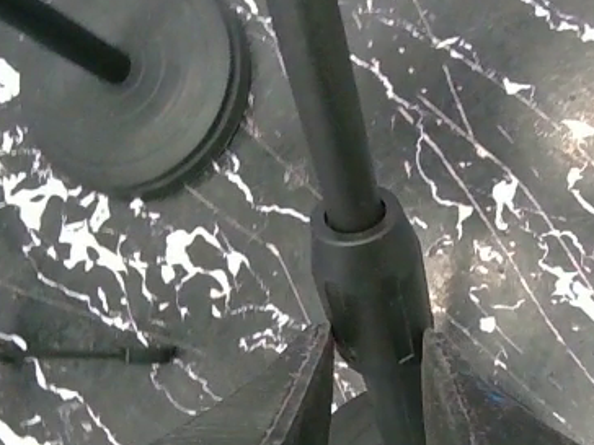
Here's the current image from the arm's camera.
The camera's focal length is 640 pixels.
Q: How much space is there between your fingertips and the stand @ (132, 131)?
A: 19.7 centimetres
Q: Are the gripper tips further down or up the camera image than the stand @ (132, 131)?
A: down
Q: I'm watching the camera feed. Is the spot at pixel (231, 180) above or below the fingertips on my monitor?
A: above
